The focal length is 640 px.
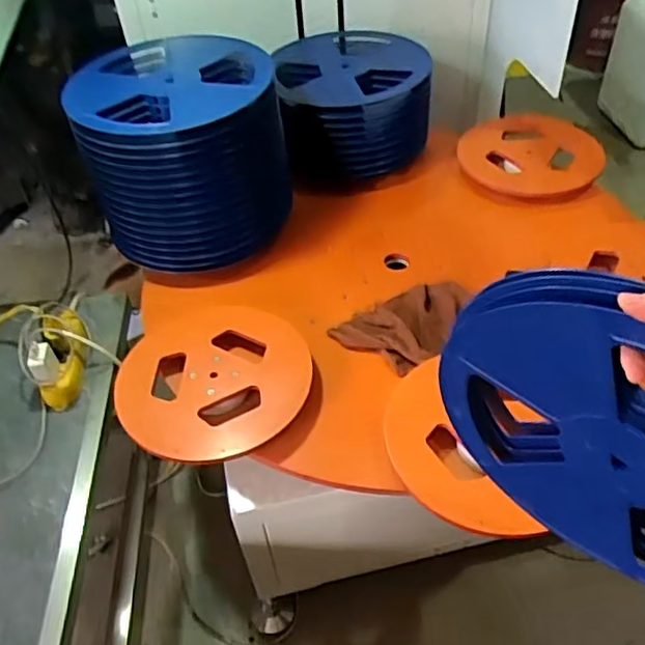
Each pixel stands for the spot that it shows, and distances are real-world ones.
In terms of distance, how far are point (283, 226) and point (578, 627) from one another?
34.05 inches

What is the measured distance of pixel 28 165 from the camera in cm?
166.3

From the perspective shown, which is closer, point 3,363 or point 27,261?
point 3,363

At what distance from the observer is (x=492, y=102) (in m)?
1.387

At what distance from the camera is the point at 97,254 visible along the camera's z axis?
175.8 centimetres

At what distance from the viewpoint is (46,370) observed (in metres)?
0.916

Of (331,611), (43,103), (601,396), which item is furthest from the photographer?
(43,103)

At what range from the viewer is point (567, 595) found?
1.129 meters

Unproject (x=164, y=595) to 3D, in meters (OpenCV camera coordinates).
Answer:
(-0.286, 0.494, 1.162)

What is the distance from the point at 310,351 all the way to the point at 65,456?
1.223 ft

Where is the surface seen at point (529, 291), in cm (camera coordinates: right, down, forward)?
(15.0, -2.2, 46.6)

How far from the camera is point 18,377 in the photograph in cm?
98.4

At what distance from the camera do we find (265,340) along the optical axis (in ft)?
3.078

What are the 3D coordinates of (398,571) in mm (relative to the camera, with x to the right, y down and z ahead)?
(136, 446, 1150)

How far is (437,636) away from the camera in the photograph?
1.127 metres

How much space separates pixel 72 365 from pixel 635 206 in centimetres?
157.6

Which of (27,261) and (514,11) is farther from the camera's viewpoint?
(27,261)

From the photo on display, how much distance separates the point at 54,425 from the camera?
926mm

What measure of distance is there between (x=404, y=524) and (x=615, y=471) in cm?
52.6

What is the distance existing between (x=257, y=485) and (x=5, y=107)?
120.0 centimetres

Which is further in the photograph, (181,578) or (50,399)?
(181,578)

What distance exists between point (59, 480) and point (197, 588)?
1.397 feet

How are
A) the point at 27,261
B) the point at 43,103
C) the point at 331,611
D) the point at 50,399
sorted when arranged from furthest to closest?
1. the point at 27,261
2. the point at 43,103
3. the point at 331,611
4. the point at 50,399
